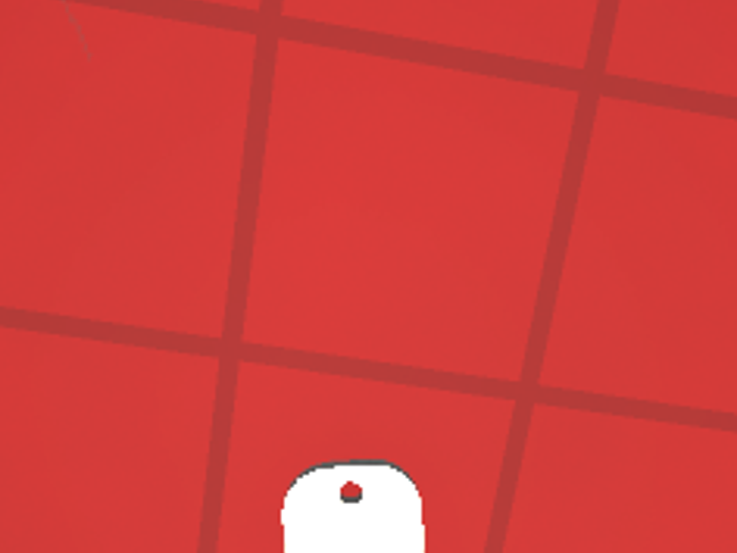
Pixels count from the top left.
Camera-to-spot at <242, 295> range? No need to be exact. The depth of the spot at <242, 295> is 10 centimeters.
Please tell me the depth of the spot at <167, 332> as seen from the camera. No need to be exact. From the lens, the spot at <167, 332> is about 10 centimeters away.
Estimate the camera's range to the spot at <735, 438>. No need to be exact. From the lens, the spot at <735, 438> is about 11 centimeters away.
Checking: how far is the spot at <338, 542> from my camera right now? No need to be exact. The spot at <338, 542> lies at roughly 10 centimeters from the camera.
